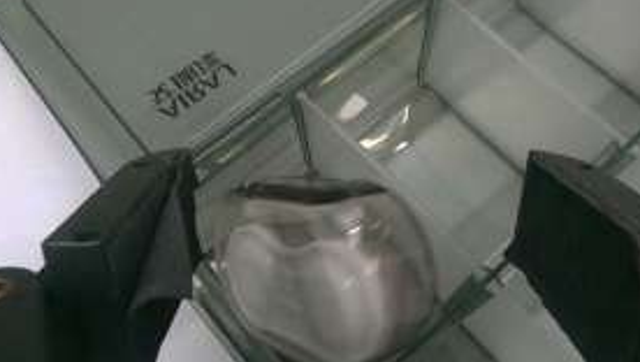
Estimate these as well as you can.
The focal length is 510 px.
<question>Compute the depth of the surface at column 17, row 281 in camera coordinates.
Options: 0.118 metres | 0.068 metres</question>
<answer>0.068 metres</answer>
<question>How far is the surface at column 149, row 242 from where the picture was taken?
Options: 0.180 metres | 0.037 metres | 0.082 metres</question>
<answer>0.082 metres</answer>
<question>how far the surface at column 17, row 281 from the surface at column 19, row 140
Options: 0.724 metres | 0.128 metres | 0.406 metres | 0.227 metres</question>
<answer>0.128 metres</answer>
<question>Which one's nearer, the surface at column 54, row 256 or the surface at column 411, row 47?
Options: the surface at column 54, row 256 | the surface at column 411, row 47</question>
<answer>the surface at column 54, row 256</answer>
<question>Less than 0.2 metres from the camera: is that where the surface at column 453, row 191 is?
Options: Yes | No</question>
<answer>Yes</answer>
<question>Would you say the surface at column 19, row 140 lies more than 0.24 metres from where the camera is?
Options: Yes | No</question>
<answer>No</answer>
